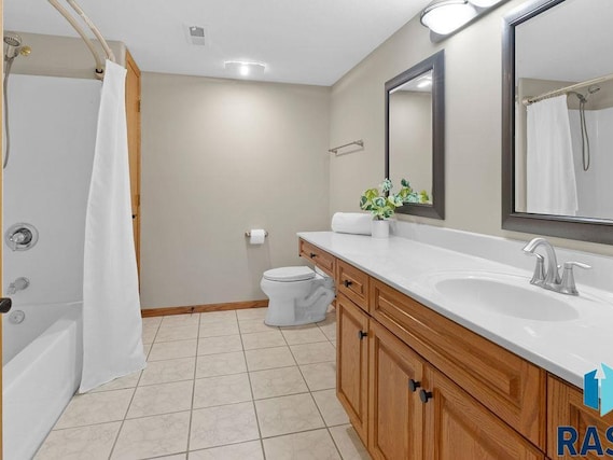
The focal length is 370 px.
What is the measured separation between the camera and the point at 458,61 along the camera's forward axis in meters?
1.88

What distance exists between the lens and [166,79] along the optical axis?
10.9 feet

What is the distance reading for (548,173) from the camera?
1401 mm

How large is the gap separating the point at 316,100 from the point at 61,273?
8.69 feet

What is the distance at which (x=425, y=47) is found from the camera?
2159 mm

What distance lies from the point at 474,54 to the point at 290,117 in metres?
2.15

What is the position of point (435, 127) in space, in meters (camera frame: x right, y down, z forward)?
(0.71, -0.57, 2.06)

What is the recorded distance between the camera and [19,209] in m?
2.48

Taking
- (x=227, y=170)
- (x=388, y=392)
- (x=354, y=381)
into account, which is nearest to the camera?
(x=388, y=392)

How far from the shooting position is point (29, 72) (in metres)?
2.57

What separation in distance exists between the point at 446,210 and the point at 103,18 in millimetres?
2393

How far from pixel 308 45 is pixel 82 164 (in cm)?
181

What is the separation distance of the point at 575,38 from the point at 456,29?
687 mm

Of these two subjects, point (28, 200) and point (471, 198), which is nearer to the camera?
point (471, 198)

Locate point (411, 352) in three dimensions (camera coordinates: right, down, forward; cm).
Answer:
(32, 38, 114)

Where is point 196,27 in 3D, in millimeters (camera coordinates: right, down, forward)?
(-722, -1331, 2452)

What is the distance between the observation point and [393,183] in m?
2.51

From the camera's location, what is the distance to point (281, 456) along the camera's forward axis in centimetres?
160

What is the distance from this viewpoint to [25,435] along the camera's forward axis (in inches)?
61.7

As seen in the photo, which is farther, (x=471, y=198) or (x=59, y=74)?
(x=59, y=74)

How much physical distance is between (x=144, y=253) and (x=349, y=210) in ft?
6.19

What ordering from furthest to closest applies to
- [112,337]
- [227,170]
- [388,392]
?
[227,170], [112,337], [388,392]

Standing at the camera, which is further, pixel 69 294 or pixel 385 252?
pixel 69 294
